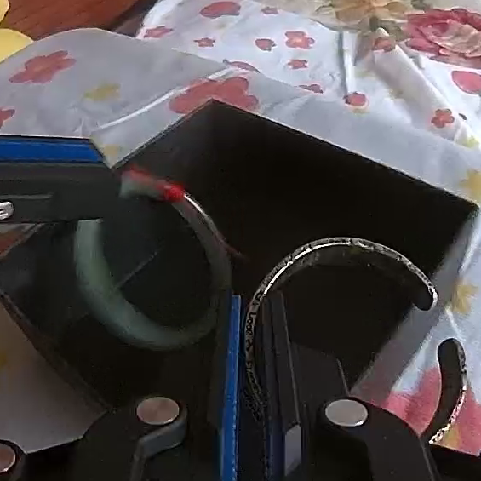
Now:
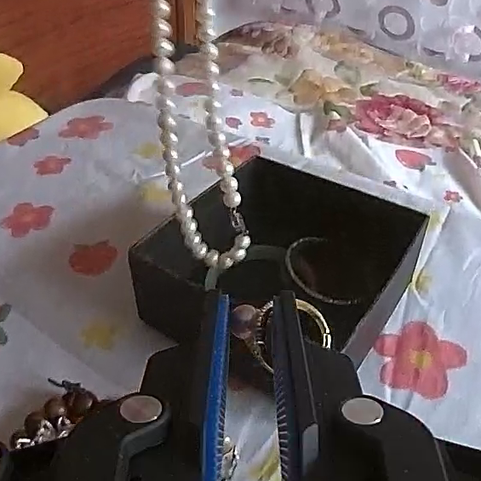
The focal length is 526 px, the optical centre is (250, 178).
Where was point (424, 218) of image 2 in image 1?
[471, 204]
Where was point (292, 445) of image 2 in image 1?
on the gripper
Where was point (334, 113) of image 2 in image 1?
[382, 30]
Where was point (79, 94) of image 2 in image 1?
[98, 24]
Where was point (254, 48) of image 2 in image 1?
out of view
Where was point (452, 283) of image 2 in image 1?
out of view
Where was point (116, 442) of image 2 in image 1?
on the gripper
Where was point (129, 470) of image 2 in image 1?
on the gripper
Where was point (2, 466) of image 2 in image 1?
on the gripper
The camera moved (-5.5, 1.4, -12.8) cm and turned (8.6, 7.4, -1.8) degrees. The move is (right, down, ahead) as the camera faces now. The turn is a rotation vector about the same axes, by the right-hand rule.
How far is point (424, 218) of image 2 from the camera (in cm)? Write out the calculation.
Match in image 1: (471, 204)
Lens distortion: too large to triangulate
Estimated depth ≈ 30.2 cm
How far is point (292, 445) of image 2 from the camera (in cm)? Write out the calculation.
Match in image 1: it moves with the camera, so can't triangulate
Estimated depth ≈ 7.5 cm
